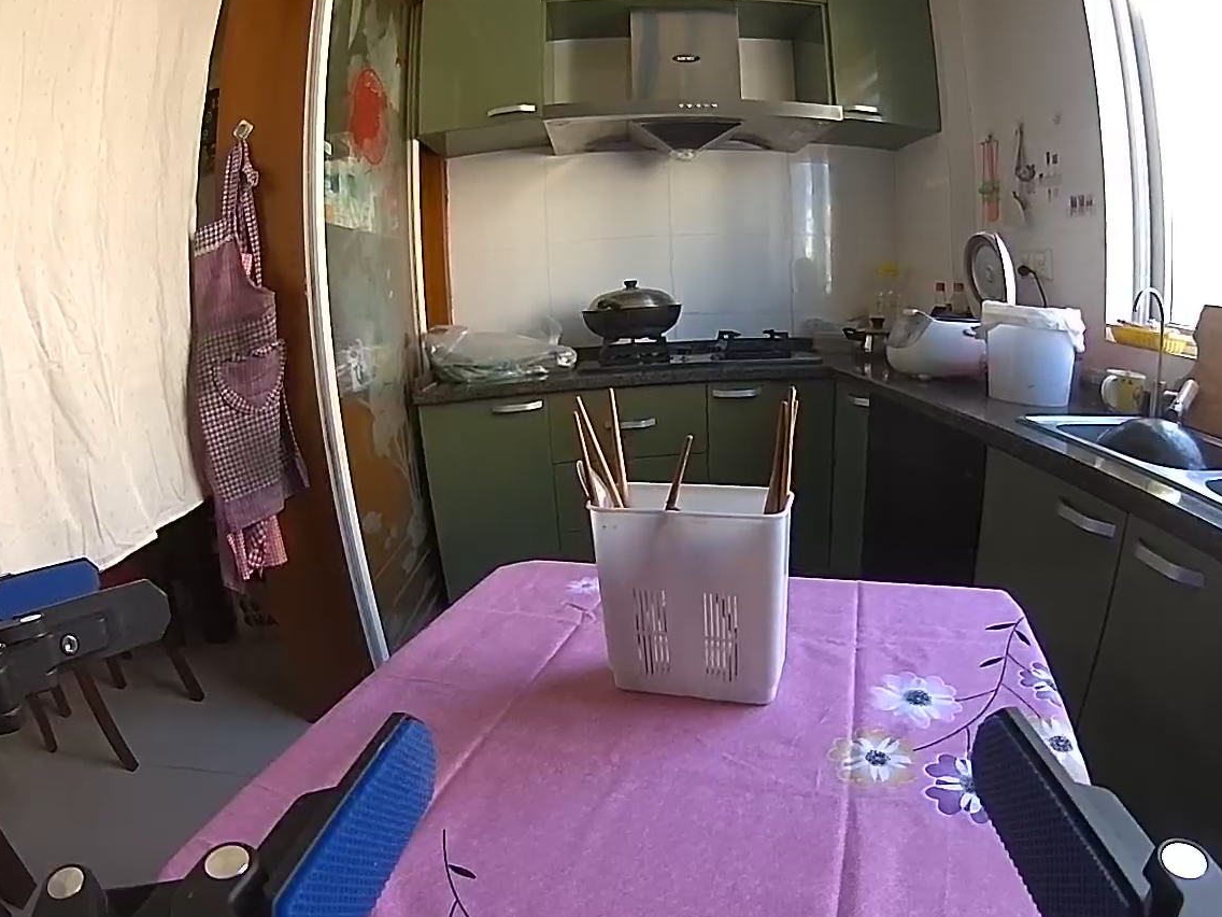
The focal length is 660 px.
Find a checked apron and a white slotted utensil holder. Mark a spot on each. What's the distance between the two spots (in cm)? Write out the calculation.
Checked apron: at (245, 379), depth ≈ 115.8 cm
White slotted utensil holder: at (693, 593), depth ≈ 47.1 cm
Offset in the image plane ≈ 104.1 cm
Depth offset = 115.8 - 47.1 = 68.7 cm
Distance = √(offset in the image plane² + depth offset²) = √(104.1² + 68.7²) = 124.7 cm
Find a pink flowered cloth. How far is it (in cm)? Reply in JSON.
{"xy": [702, 863], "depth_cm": 35.0}
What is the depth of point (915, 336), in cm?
157.4
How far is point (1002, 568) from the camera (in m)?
1.12
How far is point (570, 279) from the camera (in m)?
2.26
